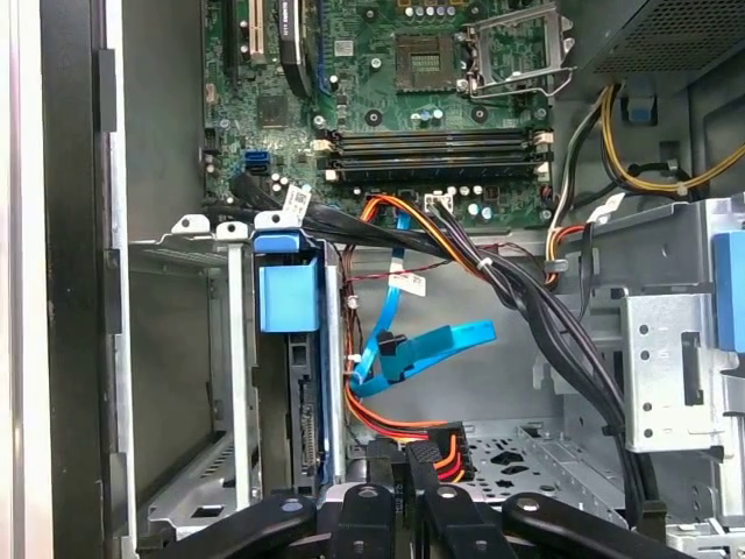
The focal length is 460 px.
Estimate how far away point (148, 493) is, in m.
0.213
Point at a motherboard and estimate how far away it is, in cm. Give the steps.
Location: (334, 98)
Edge pixels: (205, 115), (550, 115)
Span in pixels = 550 - 205 = 345 px
Actual span: about 24.3 cm
Distance from the camera = focal length * actual span / span in pixels = 460 * 24.3 / 345 = 32.4 cm
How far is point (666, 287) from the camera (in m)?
0.203
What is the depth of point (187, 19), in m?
0.302
